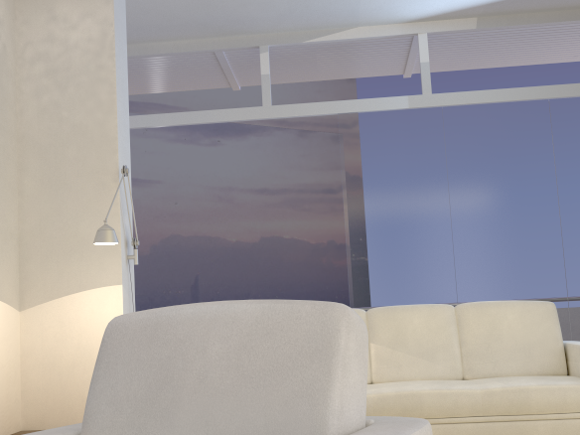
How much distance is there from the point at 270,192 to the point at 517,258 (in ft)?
22.3

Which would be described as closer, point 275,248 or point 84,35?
point 84,35

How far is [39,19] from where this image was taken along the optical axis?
19.9 ft

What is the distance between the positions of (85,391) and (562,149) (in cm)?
501

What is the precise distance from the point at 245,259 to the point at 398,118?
20.1 feet

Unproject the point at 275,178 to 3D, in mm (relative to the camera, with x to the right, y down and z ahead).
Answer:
(-244, -655, 14678)

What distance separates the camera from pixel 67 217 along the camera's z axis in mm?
5908

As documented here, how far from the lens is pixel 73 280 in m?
5.86

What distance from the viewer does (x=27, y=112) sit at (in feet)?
19.7

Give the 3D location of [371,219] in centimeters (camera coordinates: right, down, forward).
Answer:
(77, 2, 839)

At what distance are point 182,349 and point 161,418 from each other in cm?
16

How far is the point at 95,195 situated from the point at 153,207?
24.2 ft

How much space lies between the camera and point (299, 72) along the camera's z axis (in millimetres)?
9752

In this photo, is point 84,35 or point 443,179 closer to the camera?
point 84,35

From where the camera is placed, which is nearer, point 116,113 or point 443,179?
point 116,113

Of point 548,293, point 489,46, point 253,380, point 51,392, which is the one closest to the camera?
point 253,380

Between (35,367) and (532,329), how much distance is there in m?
3.25

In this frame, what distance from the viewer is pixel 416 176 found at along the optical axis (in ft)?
27.6

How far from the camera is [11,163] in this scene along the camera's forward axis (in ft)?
19.2

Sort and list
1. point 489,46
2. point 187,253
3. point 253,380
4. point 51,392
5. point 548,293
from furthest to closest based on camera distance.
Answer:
1. point 187,253
2. point 489,46
3. point 548,293
4. point 51,392
5. point 253,380

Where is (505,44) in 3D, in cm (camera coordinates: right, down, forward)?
(221, -179, 915)

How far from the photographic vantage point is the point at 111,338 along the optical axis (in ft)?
6.84

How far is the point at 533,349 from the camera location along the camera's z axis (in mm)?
5628
